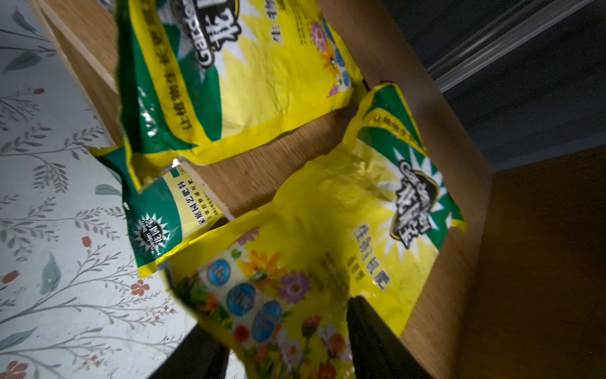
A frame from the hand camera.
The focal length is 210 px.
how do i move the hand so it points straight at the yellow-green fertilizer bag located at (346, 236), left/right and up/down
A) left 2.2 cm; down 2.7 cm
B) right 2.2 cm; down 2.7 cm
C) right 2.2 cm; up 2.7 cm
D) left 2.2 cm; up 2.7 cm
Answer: C)
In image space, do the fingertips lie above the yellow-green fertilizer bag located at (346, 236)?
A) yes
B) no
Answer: B)
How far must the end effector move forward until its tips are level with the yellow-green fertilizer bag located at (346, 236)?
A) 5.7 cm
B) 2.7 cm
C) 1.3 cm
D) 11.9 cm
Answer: C)
